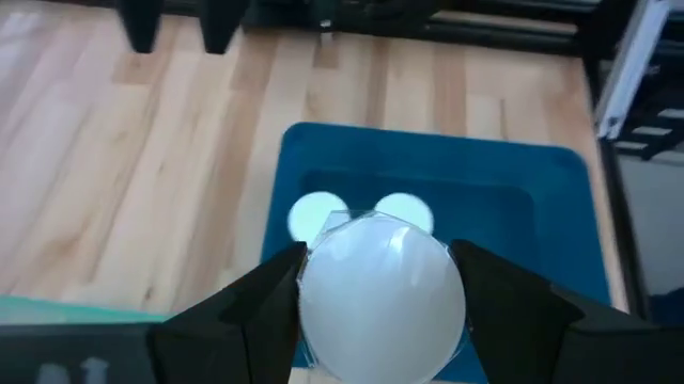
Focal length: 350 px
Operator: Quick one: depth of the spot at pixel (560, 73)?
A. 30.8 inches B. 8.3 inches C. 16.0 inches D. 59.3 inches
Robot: C.
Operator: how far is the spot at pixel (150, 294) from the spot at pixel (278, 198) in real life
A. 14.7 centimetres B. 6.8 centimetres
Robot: A.
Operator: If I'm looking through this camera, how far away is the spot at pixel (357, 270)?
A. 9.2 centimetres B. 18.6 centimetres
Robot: A.
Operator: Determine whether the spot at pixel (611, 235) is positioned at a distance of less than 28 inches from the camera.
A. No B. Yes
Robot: B.
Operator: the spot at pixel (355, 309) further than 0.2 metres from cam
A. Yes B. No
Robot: B.
